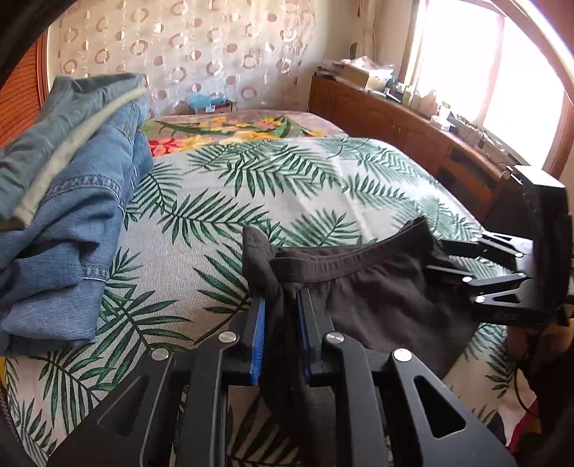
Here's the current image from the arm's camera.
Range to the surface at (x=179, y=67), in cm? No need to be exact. 119 centimetres
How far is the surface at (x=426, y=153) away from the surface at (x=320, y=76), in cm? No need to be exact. 120 centimetres
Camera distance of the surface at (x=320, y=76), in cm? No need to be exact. 158 centimetres
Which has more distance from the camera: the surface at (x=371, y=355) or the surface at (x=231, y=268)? the surface at (x=231, y=268)
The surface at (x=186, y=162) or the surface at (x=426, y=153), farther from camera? the surface at (x=426, y=153)
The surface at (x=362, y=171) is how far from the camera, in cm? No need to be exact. 30 centimetres
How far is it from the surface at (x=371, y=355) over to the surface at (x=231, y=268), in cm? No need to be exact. 12 centimetres
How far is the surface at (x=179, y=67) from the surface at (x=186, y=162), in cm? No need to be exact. 169 centimetres
